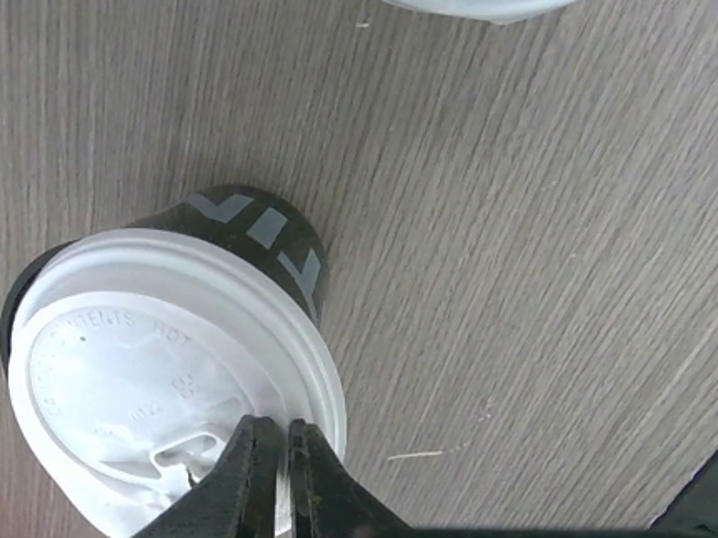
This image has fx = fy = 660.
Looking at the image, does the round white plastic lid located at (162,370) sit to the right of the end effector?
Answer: No
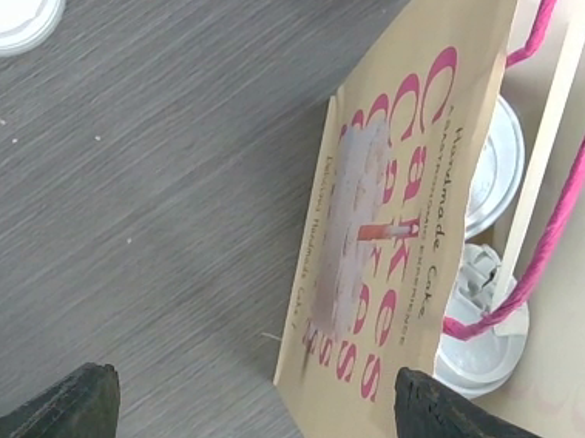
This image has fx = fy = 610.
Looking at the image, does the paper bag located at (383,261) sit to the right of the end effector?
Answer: Yes
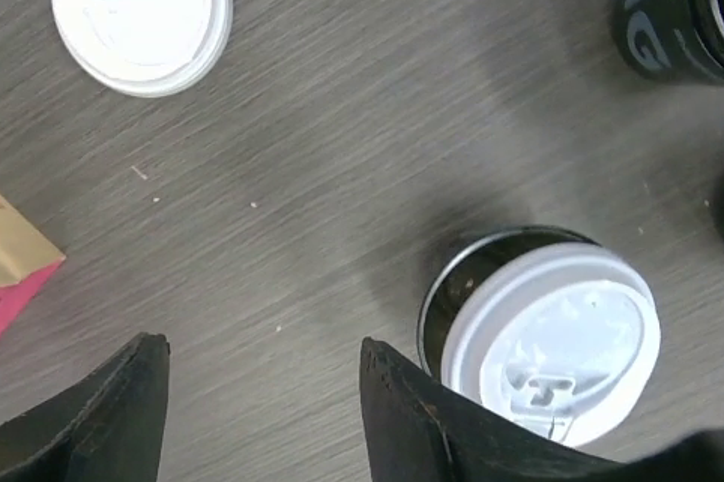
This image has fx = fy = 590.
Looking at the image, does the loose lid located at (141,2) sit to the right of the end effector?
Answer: No
